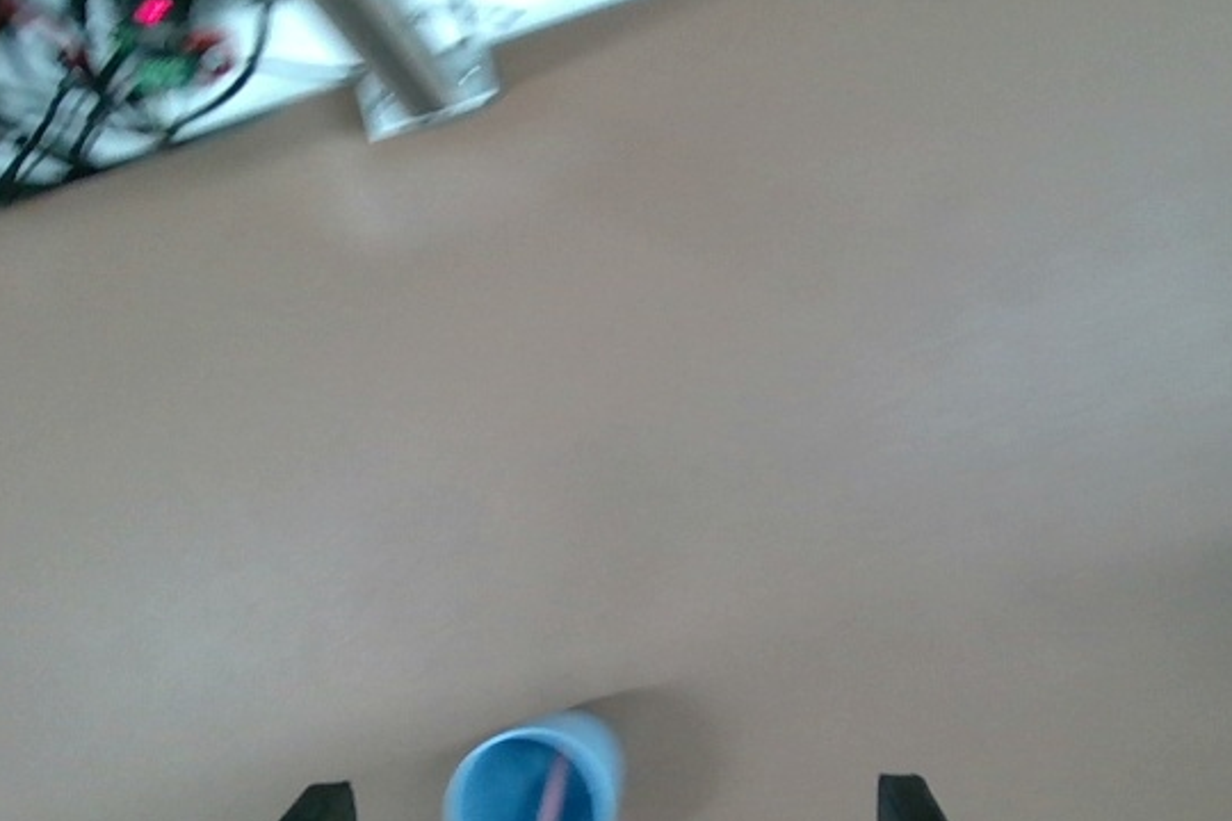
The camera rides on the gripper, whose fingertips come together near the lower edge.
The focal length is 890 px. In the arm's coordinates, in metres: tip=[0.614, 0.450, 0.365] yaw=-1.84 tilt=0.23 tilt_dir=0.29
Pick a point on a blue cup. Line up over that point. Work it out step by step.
Blue cup: pixel (535, 803)
Spot straight below the gripper: (732, 620)
Gap right in the image ~ -0.115 m
Gap up in the image ~ -0.102 m
Image right, in the arm's axes = (cos(yaw), sin(yaw)) = (cos(-1.84), sin(-1.84)) = (-0.266, -0.964)
Image up, in the arm's axes = (-sin(yaw), cos(yaw)) = (0.964, -0.266)
Move = gap right * image right + gap up * image up = -0.115 * (-0.266, -0.964) + (-0.102) * (0.964, -0.266) = (-0.068, 0.138) m
Goal = tip + move = (0.614, 0.450) + (-0.068, 0.138) = (0.546, 0.588) m
Distance to move = sqrt((-0.068)**2 + 0.138**2) = 0.154 m
Lined up already (within 0.02 m)? 0.154 >= 0.02, so no
